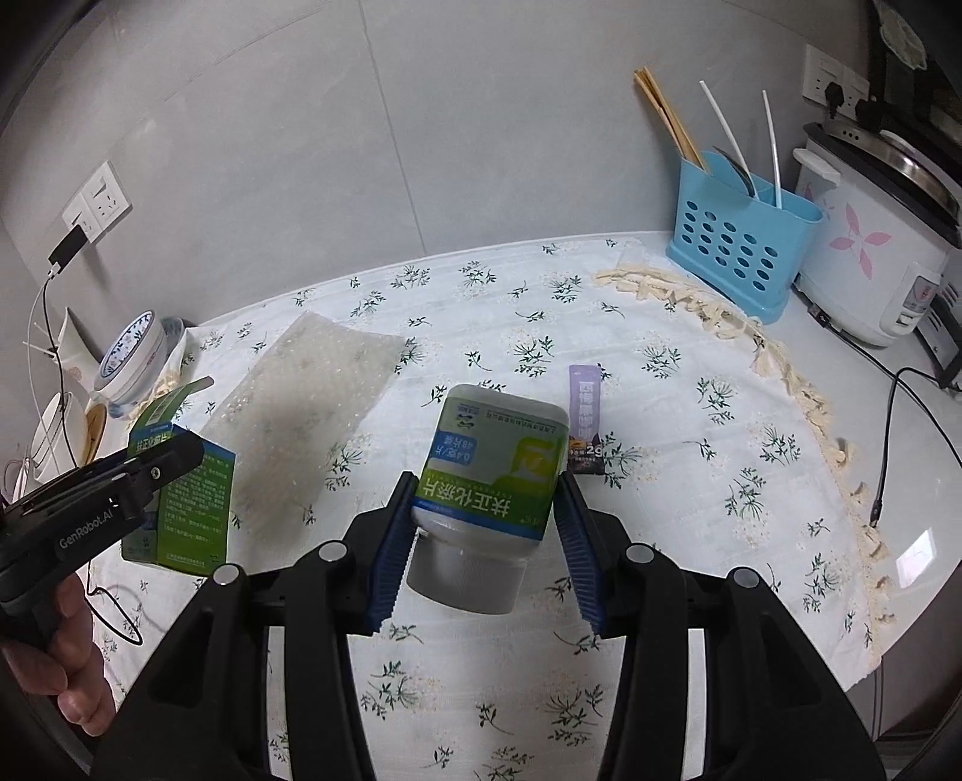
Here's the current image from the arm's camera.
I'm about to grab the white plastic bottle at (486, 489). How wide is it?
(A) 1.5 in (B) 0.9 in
A

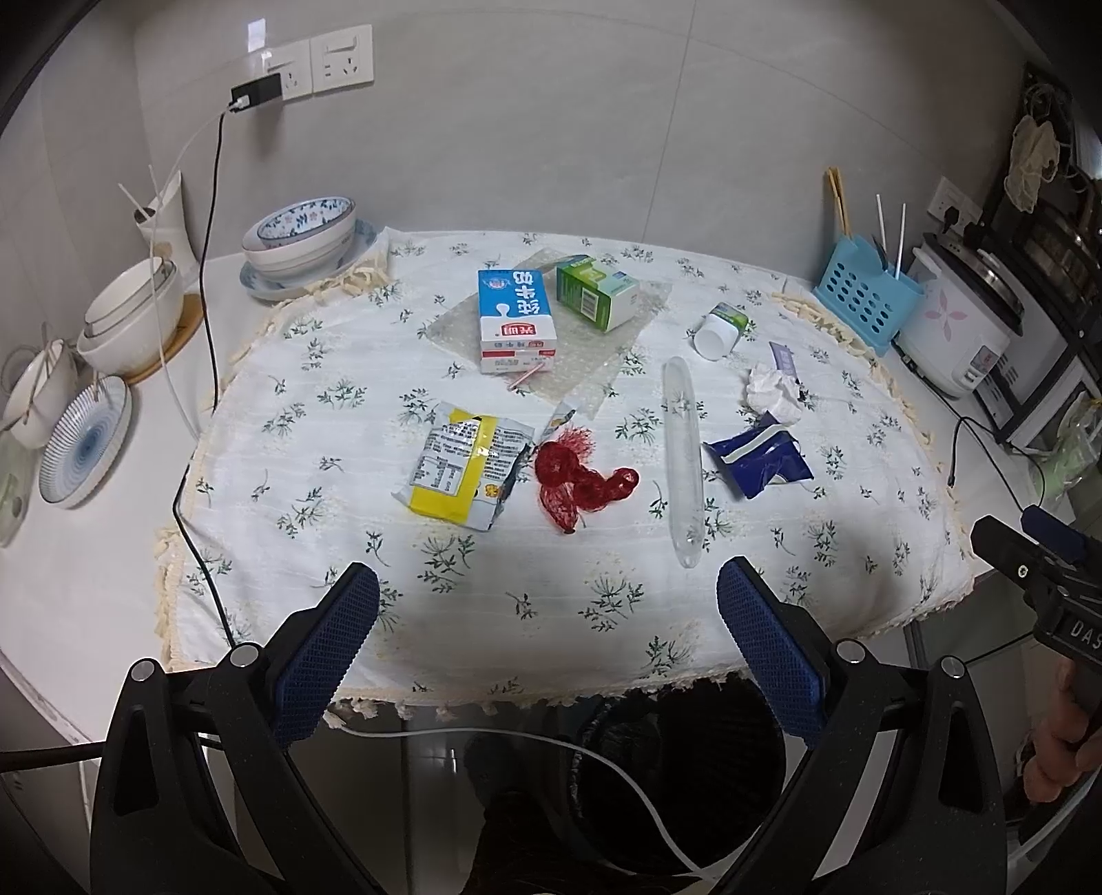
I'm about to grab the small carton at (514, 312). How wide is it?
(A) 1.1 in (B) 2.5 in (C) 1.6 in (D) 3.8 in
B

